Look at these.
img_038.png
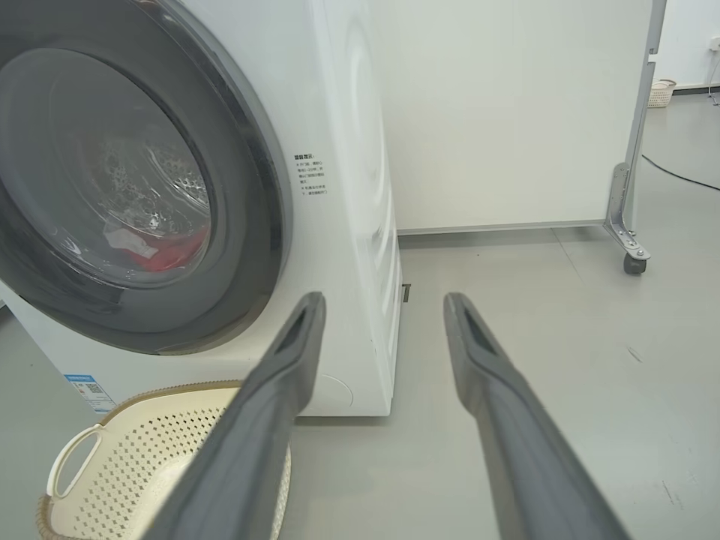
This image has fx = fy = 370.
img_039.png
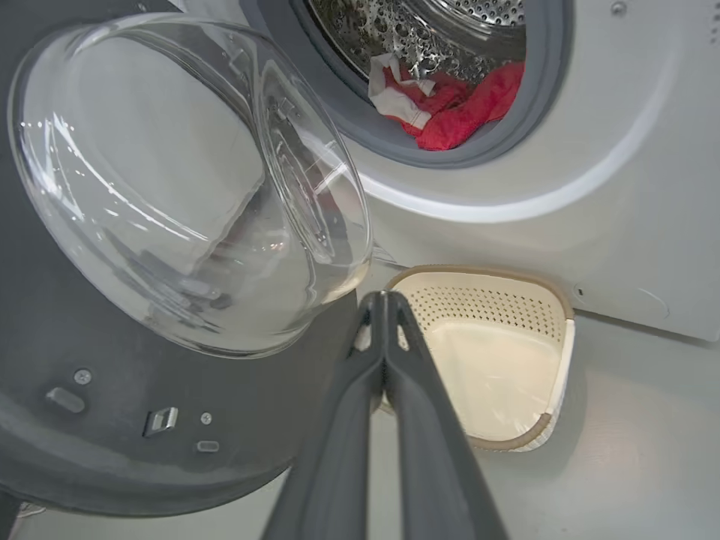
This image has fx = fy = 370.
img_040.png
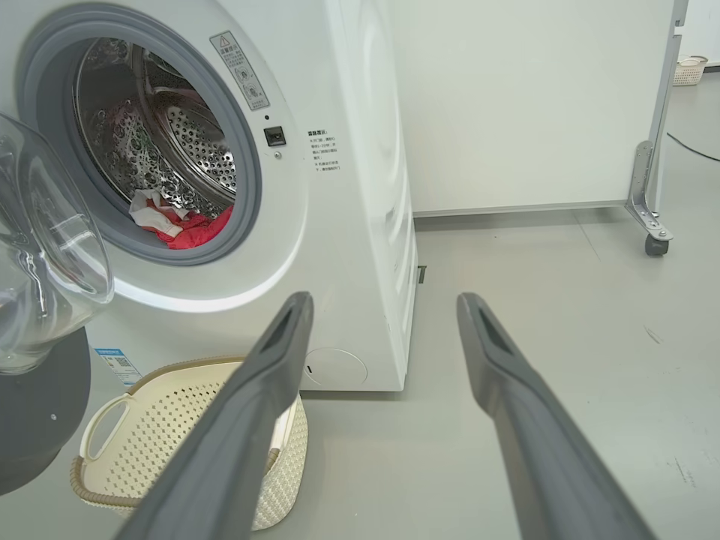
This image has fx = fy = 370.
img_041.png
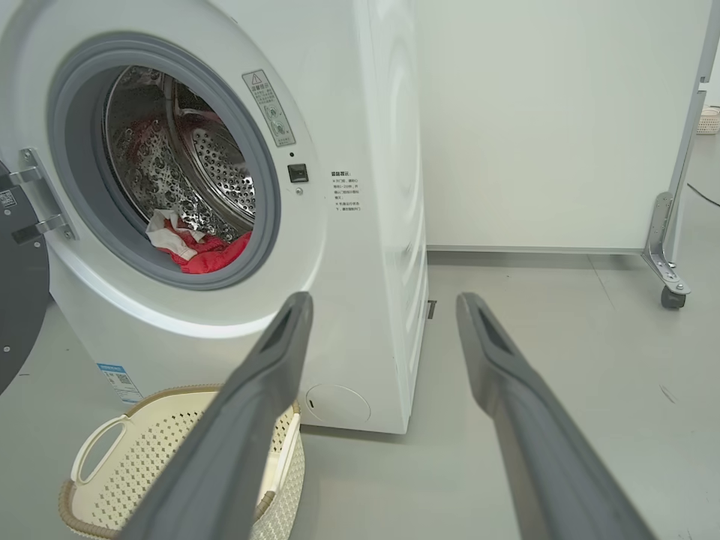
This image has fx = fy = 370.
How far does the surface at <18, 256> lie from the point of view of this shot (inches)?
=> 19.8 inches from the camera.
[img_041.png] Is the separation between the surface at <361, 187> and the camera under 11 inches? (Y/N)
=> N
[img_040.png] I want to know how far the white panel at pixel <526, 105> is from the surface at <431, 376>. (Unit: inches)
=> It comes to 26.8 inches.
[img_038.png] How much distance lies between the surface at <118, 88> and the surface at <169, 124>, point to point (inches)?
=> About 2.4 inches apart.
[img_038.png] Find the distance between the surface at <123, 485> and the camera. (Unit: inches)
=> I'd say 21.2 inches.
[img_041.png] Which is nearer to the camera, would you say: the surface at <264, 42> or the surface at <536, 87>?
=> The surface at <264, 42>, by the look of it.
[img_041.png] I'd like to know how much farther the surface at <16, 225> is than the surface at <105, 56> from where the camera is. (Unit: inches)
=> That's about 2.8 inches.
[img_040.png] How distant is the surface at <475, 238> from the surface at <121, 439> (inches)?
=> Approximately 38.3 inches.
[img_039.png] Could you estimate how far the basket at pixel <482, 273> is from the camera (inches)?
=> Close to 20.5 inches.
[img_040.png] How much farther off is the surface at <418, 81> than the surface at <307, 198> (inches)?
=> Roughly 17.5 inches farther from the camera.
